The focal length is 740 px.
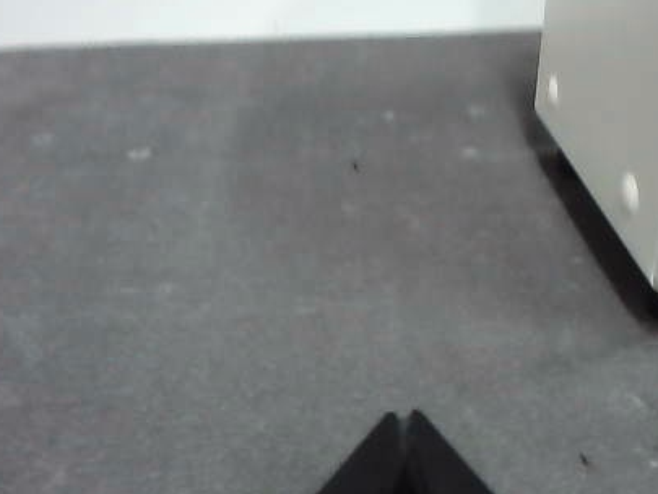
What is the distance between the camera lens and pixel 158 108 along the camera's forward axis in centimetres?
58.1

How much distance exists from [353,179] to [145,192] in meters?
0.126

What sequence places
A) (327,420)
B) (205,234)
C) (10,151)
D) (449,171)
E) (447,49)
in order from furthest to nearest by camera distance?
(447,49)
(10,151)
(449,171)
(205,234)
(327,420)

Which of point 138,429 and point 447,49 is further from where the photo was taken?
point 447,49

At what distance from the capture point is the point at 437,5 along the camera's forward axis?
0.700 meters

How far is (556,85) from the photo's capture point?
41.3 centimetres

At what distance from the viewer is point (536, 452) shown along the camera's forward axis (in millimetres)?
268

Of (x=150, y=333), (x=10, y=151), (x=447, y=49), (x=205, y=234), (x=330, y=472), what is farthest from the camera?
(x=447, y=49)

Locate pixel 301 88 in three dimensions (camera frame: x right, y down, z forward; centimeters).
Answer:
(-2.2, -12.8, 60.1)

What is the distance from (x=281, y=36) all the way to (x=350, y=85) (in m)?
0.144

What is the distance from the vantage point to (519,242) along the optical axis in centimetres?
39.0

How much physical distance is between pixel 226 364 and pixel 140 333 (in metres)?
0.049

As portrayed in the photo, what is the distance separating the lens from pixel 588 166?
1.202ft

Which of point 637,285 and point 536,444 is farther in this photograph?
point 637,285

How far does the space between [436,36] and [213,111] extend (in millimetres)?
254

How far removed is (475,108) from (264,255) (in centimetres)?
23.8

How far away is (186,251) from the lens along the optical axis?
1.321ft

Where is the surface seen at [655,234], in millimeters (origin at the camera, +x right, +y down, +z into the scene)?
(134, -5, 292)

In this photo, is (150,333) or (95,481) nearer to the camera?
(95,481)

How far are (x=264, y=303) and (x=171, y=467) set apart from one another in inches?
3.99

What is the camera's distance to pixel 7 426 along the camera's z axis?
0.303 meters

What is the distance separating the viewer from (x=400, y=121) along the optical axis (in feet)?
1.758

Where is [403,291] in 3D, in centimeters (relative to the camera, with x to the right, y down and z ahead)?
(3.7, 2.2, 35.9)
